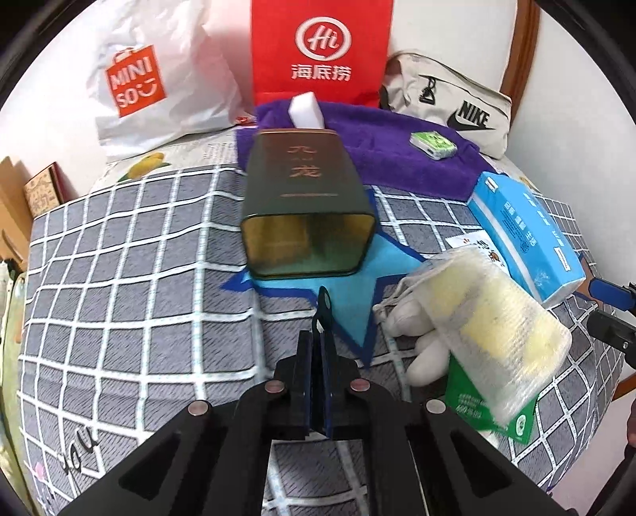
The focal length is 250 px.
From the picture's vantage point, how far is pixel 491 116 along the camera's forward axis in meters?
0.332

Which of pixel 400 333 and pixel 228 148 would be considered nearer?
pixel 400 333

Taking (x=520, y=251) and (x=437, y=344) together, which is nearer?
(x=437, y=344)

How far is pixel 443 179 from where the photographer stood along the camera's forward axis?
0.760 ft

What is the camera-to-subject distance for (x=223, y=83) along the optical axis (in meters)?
0.266

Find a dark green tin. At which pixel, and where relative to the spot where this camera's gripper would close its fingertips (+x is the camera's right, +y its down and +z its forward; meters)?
(306, 214), offset (-0.003, -0.067, -0.004)

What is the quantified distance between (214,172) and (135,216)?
0.092m

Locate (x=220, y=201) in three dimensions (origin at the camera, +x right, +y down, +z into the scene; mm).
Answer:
(-83, -67, 200)

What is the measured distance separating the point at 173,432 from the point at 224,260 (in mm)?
136

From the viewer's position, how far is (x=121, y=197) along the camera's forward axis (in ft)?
0.634

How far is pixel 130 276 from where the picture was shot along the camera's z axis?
0.159m

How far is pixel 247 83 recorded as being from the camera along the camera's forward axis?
1.064 feet

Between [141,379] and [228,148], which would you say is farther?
[228,148]

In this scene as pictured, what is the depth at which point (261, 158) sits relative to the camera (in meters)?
0.155

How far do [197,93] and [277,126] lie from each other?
134 mm

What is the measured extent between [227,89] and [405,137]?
0.299 m

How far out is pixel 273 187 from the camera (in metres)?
0.135

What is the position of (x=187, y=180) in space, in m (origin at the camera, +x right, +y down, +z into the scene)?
(-0.128, -0.097, 0.210)

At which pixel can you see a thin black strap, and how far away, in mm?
(320,314), 154 mm
